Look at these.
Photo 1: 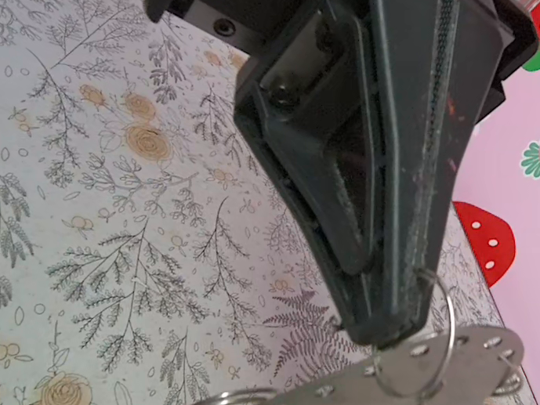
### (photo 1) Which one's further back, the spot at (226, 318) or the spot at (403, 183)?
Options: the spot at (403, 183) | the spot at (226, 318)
the spot at (226, 318)

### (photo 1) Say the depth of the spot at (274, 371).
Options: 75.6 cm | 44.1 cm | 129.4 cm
44.1 cm

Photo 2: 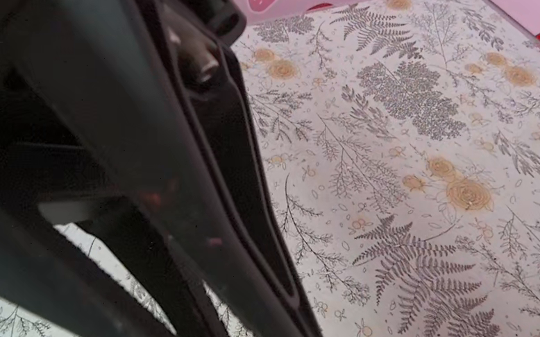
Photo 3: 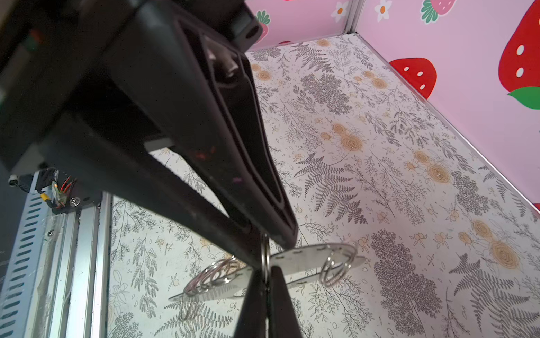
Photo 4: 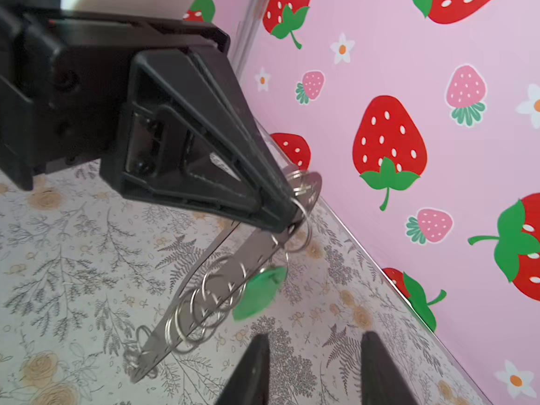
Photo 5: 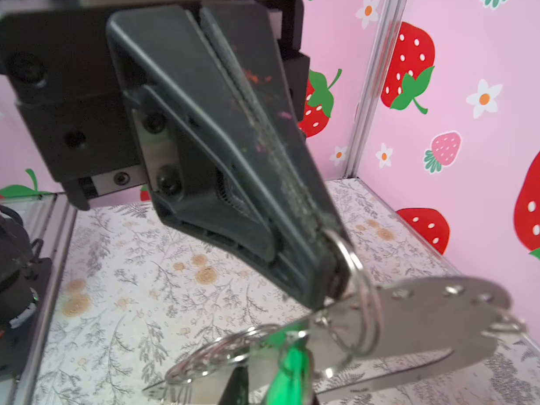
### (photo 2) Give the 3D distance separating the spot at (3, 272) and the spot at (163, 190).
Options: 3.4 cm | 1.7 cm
3.4 cm

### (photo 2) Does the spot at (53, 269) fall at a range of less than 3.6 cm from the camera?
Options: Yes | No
No

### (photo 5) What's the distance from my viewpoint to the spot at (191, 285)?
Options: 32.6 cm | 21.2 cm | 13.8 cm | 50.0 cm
50.0 cm

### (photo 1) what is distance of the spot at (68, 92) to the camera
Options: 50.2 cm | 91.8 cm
50.2 cm

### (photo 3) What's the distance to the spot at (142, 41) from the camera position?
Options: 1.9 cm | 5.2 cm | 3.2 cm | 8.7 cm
5.2 cm

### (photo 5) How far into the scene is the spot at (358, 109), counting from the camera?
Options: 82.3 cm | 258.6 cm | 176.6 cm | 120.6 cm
82.3 cm

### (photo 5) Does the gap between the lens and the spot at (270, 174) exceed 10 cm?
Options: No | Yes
No

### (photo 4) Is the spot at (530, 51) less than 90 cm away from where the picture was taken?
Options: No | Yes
Yes

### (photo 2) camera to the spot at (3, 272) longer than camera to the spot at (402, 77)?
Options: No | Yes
No

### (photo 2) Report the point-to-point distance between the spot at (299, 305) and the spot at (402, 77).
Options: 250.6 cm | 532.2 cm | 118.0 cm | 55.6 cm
55.6 cm

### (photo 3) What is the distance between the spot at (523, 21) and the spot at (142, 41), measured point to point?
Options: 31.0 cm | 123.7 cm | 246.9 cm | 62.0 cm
62.0 cm

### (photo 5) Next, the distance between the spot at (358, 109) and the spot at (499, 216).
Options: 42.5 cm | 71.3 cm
42.5 cm

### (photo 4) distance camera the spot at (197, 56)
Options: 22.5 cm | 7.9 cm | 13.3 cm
13.3 cm

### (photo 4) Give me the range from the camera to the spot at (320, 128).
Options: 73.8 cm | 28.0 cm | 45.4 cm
73.8 cm

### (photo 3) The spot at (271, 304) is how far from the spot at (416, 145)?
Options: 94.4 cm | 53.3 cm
53.3 cm

